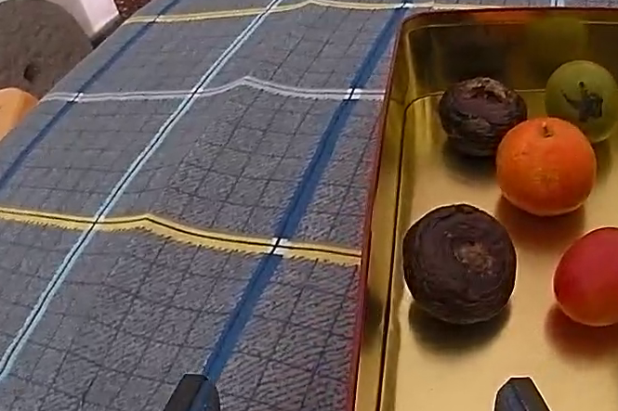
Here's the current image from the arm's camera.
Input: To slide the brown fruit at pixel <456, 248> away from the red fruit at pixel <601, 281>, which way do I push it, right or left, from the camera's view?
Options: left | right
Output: left
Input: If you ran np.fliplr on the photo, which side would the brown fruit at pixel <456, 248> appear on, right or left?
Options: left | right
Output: left
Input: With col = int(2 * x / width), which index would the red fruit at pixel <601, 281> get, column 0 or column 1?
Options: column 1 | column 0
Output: column 1
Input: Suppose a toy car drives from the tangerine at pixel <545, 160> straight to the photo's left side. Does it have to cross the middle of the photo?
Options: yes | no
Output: yes
